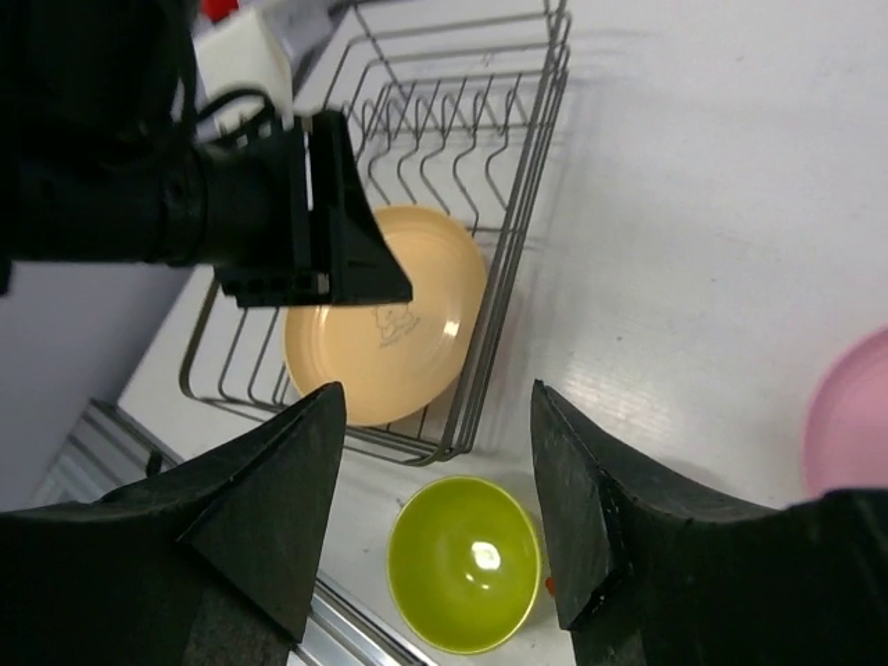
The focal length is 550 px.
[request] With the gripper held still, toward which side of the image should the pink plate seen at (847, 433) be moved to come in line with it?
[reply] left
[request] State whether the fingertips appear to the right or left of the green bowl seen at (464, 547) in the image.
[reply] left
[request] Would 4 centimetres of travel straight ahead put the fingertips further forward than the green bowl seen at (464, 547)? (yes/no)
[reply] no
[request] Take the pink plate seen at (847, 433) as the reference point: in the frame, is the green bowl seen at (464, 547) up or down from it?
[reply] down
